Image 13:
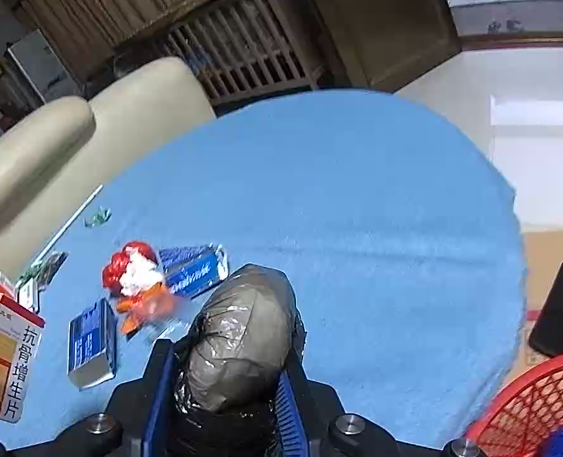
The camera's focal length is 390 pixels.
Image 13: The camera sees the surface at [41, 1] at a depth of 127.2 in.
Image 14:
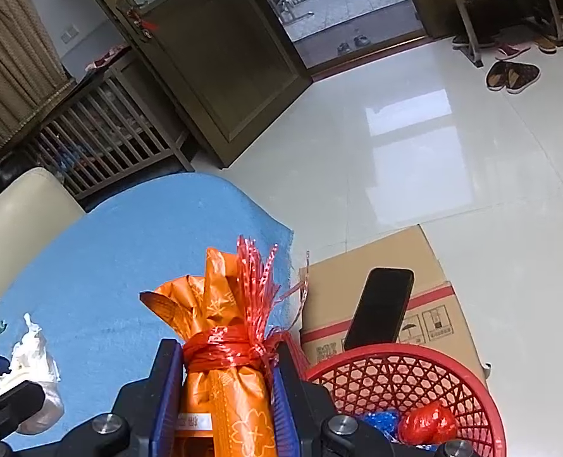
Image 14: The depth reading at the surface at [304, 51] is 109.6 in.
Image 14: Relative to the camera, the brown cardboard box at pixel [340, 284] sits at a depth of 24.9 in.
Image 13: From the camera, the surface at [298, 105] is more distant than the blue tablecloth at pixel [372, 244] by 14.3 in.
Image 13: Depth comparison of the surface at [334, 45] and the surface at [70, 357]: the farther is the surface at [334, 45].
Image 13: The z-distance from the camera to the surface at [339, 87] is 88.8 in.
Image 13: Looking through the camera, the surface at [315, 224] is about 17.2 in away.
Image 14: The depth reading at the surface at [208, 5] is 77.2 in.
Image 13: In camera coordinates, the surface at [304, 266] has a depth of 15.5 in.
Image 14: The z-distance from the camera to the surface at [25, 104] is 112.6 in.
